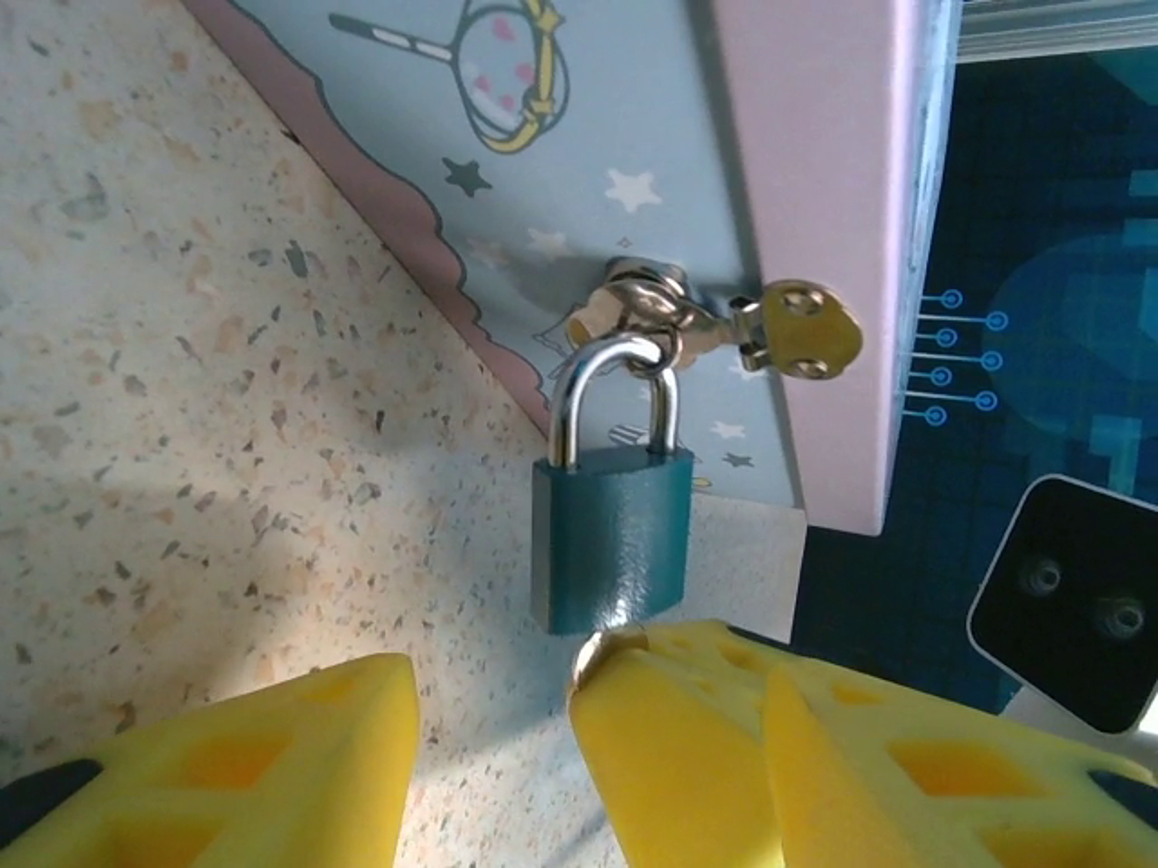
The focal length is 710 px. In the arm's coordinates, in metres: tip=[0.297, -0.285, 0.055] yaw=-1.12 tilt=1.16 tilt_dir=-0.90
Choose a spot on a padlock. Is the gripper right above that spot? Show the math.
Padlock: at (612, 534)
Going straight down, the gripper lands at: (333, 618)
Offset right in the picture ≈ 0.010 m
Offset up in the picture ≈ 0.018 m
Picture right, in the arm's axes = (cos(yaw), sin(yaw)) = (cos(-1.12), sin(-1.12)) = (0.436, -0.900)
Picture up, in the arm's axes = (-sin(yaw), cos(yaw)) = (0.900, 0.436)
Move = offset right × picture right + offset up × picture up = 0.010 × (0.436, -0.900) + 0.018 × (0.900, 0.436) = (0.021, -0.001) m
New position = tip + move = (0.297, -0.285) + (0.021, -0.001) = (0.318, -0.286) m
Distance to move = √(0.021² + (-0.001)²) = 0.021 m
Lined up (within 0.02 m)? 0.021 ≥ 0.02, so no
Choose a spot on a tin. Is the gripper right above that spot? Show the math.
Tin: at (597, 109)
Going straight down, the gripper lands at: (333, 618)
Offset right in the picture ≈ -0.002 m
Offset up in the picture ≈ 0.071 m
Picture right, in the arm's axes = (cos(yaw), sin(yaw)) = (cos(-1.12), sin(-1.12)) = (0.436, -0.900)
Picture up, in the arm's axes = (-sin(yaw), cos(yaw)) = (0.900, 0.436)
Move = offset right × picture right + offset up × picture up = -0.002 × (0.436, -0.900) + 0.071 × (0.900, 0.436) = (0.063, 0.033) m
New position = tip + move = (0.297, -0.285) + (0.063, 0.033) = (0.360, -0.252) m
Distance to move = √(0.063² + 0.033²) = 0.071 m
Lined up (within 0.02 m)? 0.071 ≥ 0.02, so no
